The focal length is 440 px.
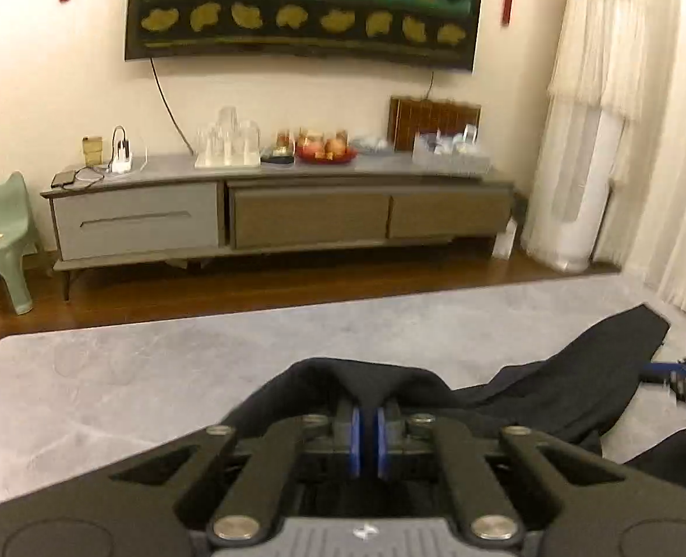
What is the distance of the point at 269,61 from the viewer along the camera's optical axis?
1441 mm

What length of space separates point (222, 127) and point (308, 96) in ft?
1.193

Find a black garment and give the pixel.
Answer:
(550, 393)

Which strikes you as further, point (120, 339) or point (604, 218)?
point (604, 218)

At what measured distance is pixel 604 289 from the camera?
78.6 centimetres

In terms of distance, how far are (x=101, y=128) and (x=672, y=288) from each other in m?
2.401

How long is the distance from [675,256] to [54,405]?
199.4 centimetres

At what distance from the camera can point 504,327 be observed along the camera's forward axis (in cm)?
64.0

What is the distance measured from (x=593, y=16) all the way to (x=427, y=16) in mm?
695

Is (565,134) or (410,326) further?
(565,134)

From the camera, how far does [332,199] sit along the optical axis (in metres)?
1.412

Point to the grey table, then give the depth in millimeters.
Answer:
(119,387), 455 millimeters

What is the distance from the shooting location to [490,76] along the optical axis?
1.641 metres

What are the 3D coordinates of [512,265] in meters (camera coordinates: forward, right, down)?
(1.762, 0.730, -0.062)

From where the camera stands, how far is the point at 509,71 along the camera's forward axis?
1648mm

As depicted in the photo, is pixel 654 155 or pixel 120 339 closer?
pixel 120 339

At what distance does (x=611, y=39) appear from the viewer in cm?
126.7

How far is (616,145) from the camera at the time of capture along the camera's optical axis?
1.492 metres

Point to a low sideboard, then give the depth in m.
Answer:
[277,212], 1.379 m

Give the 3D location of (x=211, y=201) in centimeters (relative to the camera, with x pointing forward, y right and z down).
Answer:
(133.2, -42.8, -24.9)
